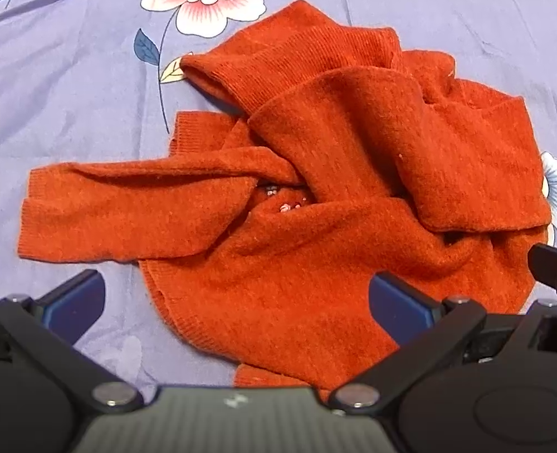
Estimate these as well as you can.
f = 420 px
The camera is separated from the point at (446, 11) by 43.6 cm.
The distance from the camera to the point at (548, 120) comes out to 38.4 cm.
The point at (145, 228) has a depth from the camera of 33.6 cm.
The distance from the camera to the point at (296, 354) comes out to 30.1 cm.
